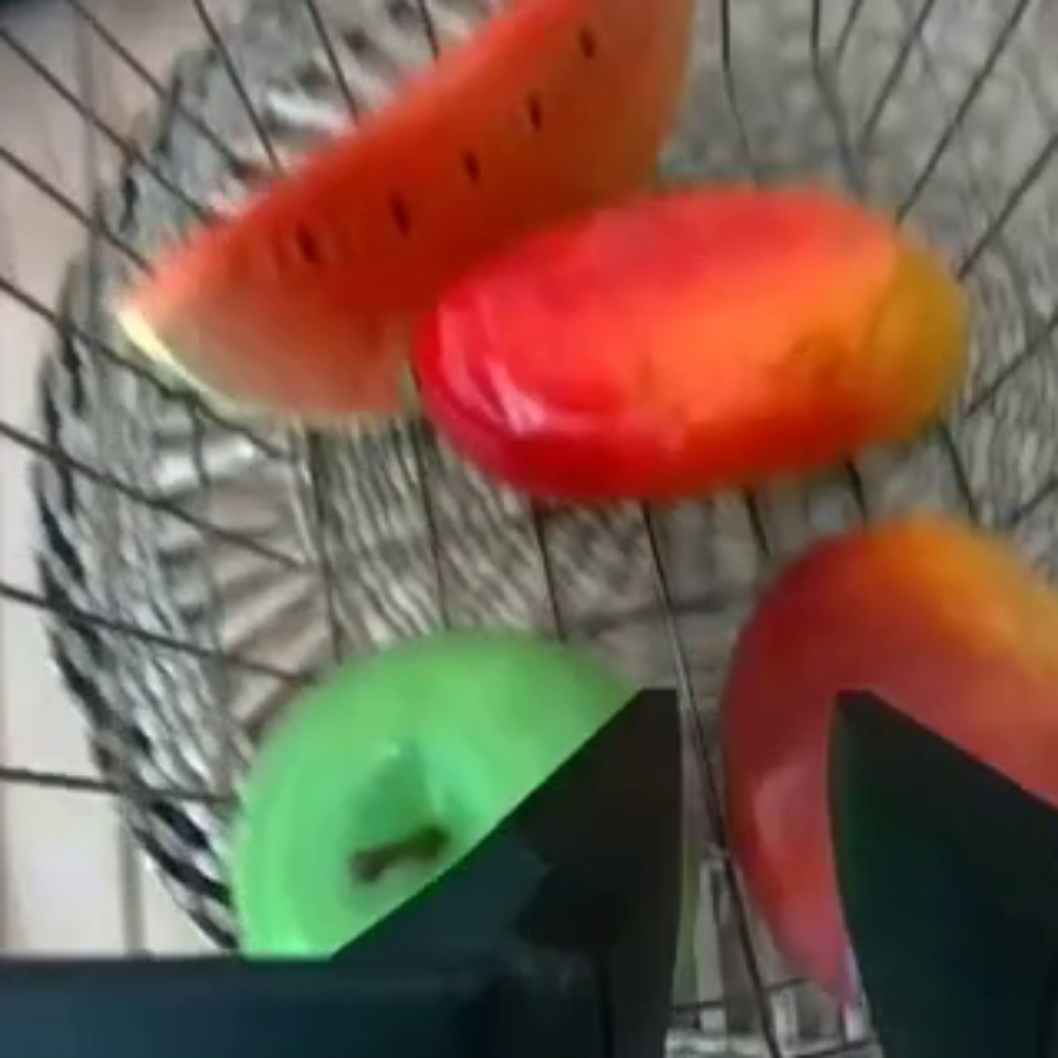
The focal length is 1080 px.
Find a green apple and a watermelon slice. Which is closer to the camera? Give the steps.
Green apple: pixel (402, 820), depth ≈ 17.2 cm
Watermelon slice: pixel (419, 170), depth ≈ 20.8 cm
Comparison: 17.2 < 20.8
Closer to the camera: green apple
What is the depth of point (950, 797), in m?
0.079
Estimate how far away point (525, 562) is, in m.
0.252
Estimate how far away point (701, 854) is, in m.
0.226
